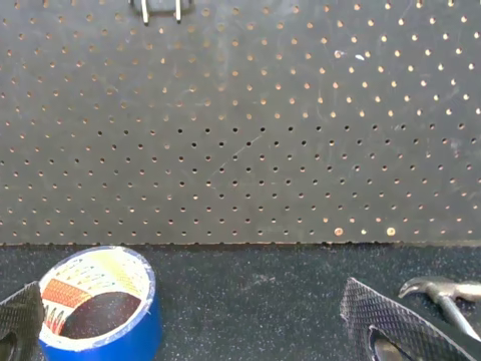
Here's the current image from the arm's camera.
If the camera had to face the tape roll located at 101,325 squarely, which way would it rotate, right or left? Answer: Left
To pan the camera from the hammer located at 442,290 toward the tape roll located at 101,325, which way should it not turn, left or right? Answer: Right
